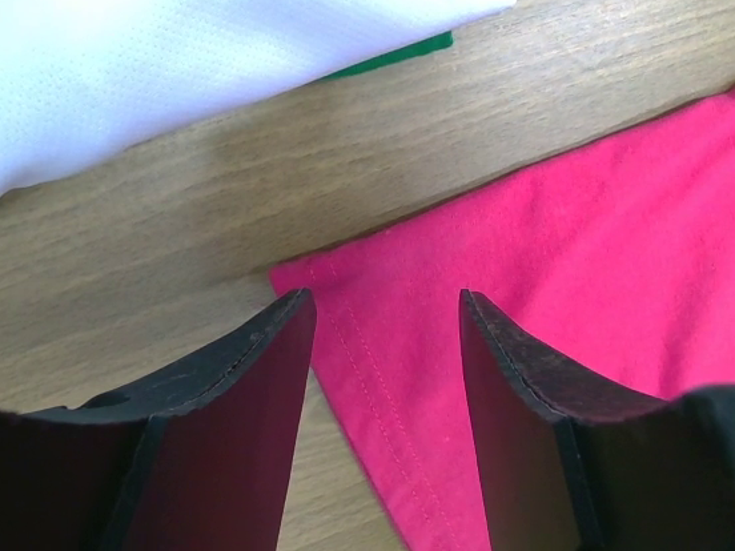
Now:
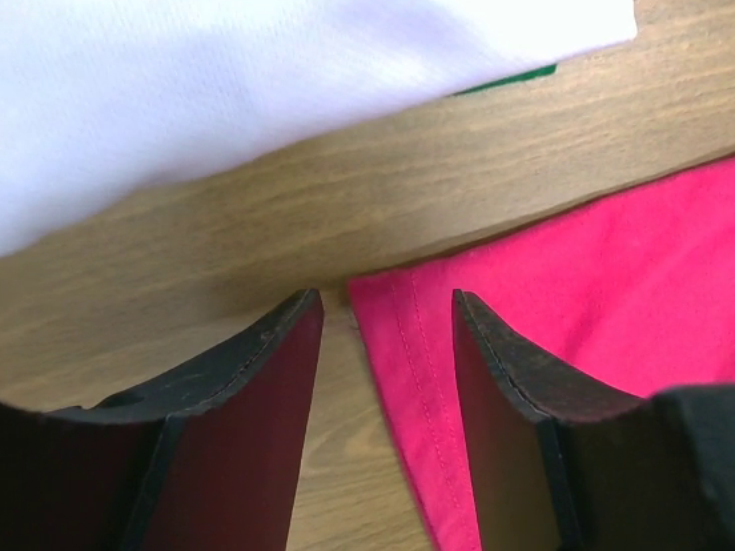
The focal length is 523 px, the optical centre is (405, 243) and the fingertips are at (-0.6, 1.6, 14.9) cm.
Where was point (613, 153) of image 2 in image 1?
[533, 122]
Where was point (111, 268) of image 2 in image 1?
[38, 264]
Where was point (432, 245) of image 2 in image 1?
[352, 225]
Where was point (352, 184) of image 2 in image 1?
[265, 169]
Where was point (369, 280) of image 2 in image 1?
[288, 265]
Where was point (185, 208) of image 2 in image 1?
[104, 202]
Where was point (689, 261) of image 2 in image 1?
[623, 226]
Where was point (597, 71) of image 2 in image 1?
[507, 40]
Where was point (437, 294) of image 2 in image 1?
[361, 274]
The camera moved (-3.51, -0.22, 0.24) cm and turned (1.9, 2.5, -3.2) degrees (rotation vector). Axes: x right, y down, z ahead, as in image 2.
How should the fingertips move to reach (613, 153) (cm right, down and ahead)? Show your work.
In image 1: (533, 122)
Lens distortion: small
Corrected for the turn = (533, 122) rotated by (-1.9, -2.5, 3.2) degrees = (514, 148)
Parallax in x = 514 - 613 = -99 px
Pixels from centre = 514 - 405 = 109 px
Depth = (focal length × move right - pixels from centre × move ahead) / parallax = (523 × (-3.51) - 109 × 0.24) / (-99) = (-1835.73 - 26.16) / (-99) = -1861.89 / (-99) = 18.8 cm
Right of the camera = (x - centre x) × depth / focal length = (613 - 405) × 18.8 / 523 = 7.5 cm
Down from the camera = (y - centre y) × depth / focal length = (153 - 243) × 18.8 / 523 = -3.2 cm
Offset = (right, down, depth) - fingertips = (7.5, -3.2, 18.8) - (-0.6, 1.6, 14.9) = (8.1, -4.8, 3.9) cm
Would closing now pinch that exact spot? no
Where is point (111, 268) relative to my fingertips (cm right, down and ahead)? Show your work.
In image 1: (38, 264)
Lens distortion: small
Corrected for the turn = (38, 264) rotated by (-1.9, -2.5, 3.2) degrees = (1, 260)
Parallax in x = 1 - 111 = -110 px
Pixels from centre = 1 - 405 = -404 px
Depth = (focal length × move right - pixels from centre × move ahead) / parallax = (523 × (-3.51) - (-404) × 0.24) / (-110) = (-1835.73 - (-96.96)) / (-110) = -1738.77 / (-110) = 15.8 cm
Right of the camera = (x - centre x) × depth / focal length = (111 - 405) × 15.8 / 523 = -8.9 cm
Down from the camera = (y - centre y) × depth / focal length = (268 - 243) × 15.8 / 523 = 0.8 cm
Offset = (right, down, depth) - fingertips = (-8.9, 0.8, 15.8) - (-0.6, 1.6, 14.9) = (-8.3, -0.8, 0.9) cm
Would closing now pinch that exact spot? no
